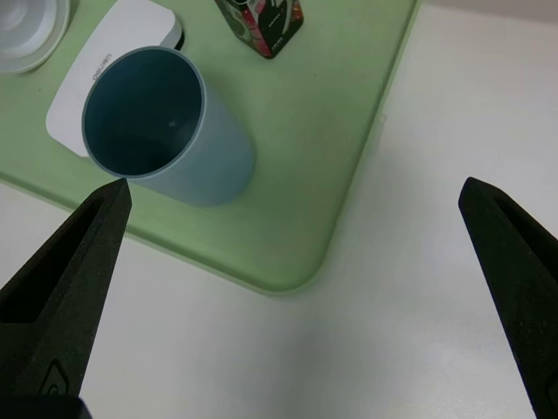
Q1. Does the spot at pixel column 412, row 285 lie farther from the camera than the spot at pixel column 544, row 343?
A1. yes

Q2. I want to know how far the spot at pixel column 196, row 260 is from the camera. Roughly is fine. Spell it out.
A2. thirty-one centimetres

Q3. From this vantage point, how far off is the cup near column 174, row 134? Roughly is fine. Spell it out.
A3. twenty-nine centimetres

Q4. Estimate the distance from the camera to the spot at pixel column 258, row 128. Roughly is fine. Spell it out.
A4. thirty-one centimetres

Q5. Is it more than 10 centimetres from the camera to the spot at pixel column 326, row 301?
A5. yes

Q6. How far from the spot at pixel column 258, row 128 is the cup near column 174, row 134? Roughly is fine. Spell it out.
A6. six centimetres

